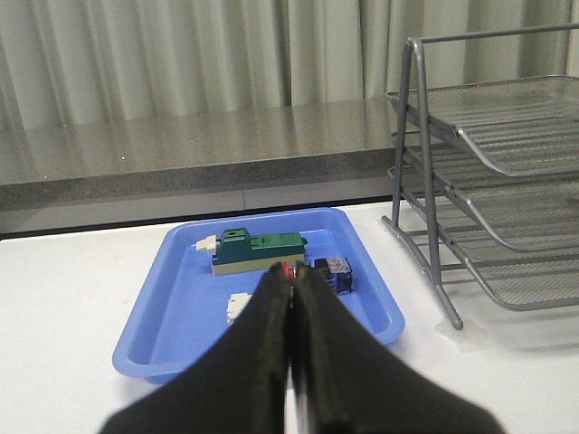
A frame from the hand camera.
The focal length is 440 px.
When you look at this photo, can you tell me which of the two, the spot at pixel (103,61) or the spot at pixel (151,226), is positioned farther away from the camera that took it? the spot at pixel (103,61)
When you look at this photo, can you tell me which of the two, the spot at pixel (553,51) or the spot at pixel (325,176), is positioned farther away from the camera that took it? the spot at pixel (553,51)
When you look at this photo, can you tell me which of the two, the spot at pixel (524,345) or the spot at pixel (20,214), is positioned farther away from the camera that took it? the spot at pixel (20,214)
How far from the camera would you say the spot at pixel (345,53) is? 126.0 centimeters
